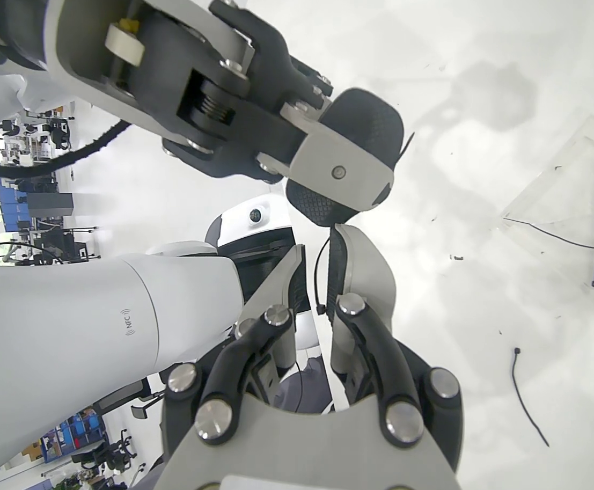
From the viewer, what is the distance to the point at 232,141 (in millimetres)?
77

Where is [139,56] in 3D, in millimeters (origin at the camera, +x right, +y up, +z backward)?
(-45, 54, -71)

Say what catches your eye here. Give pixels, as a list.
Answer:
- zip tie (316,276)

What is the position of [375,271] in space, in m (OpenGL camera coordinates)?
(0.032, -0.010, -0.098)

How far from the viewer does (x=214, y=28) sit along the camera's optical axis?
6.9 centimetres

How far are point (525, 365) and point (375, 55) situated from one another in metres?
0.35

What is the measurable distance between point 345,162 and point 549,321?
0.801 ft

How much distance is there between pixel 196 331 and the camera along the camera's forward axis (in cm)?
46.9

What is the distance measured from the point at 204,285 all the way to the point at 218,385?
0.45 m

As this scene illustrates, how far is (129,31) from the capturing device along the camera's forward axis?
0.232 ft

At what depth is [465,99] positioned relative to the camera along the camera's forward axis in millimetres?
224

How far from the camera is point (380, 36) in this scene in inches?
10.52

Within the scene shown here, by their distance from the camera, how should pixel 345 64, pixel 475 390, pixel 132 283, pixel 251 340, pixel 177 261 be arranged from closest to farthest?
pixel 251 340 < pixel 475 390 < pixel 345 64 < pixel 132 283 < pixel 177 261

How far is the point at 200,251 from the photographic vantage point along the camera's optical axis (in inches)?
21.68

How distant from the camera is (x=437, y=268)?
0.26m

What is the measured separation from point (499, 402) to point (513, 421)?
0.02 metres

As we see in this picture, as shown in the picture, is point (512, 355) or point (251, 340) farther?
point (512, 355)

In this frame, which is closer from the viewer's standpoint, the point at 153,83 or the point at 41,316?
the point at 153,83
